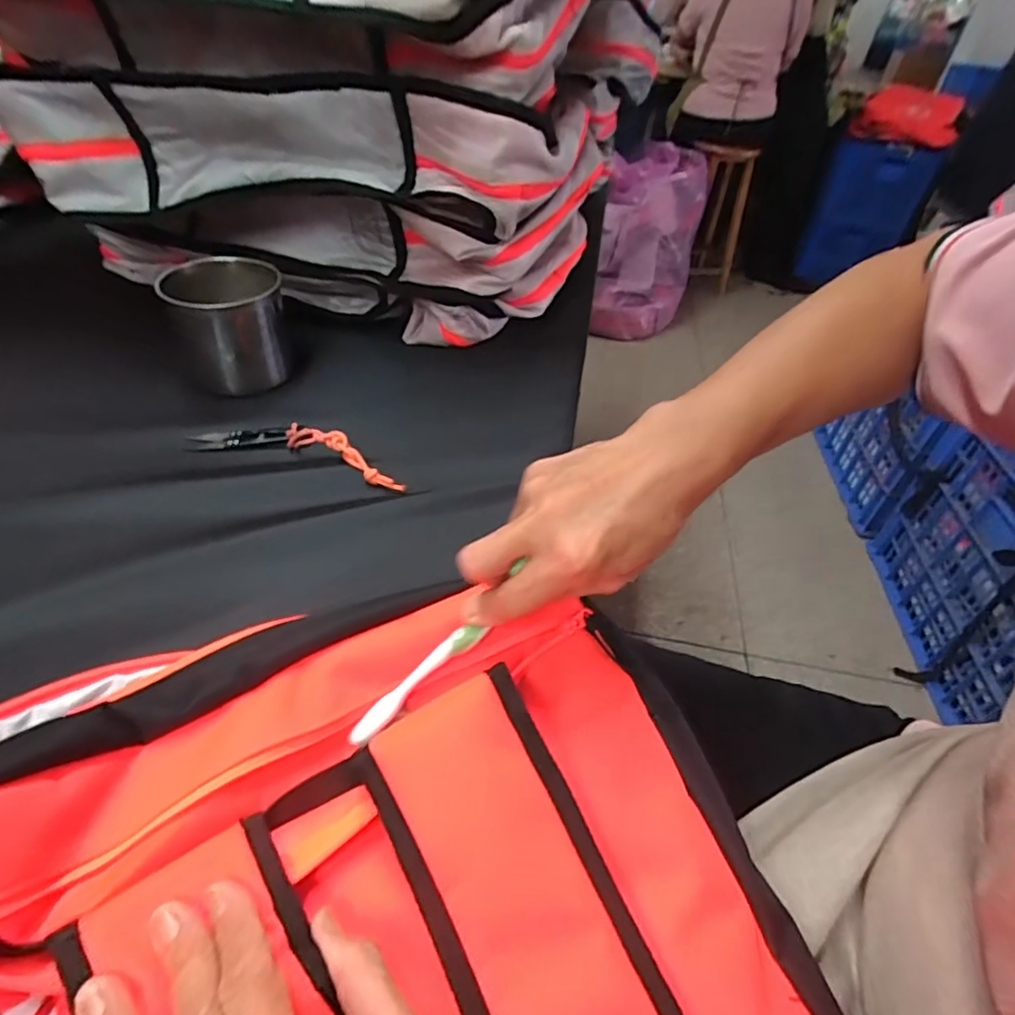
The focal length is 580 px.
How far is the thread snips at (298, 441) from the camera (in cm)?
49.0
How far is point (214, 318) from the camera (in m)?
0.500
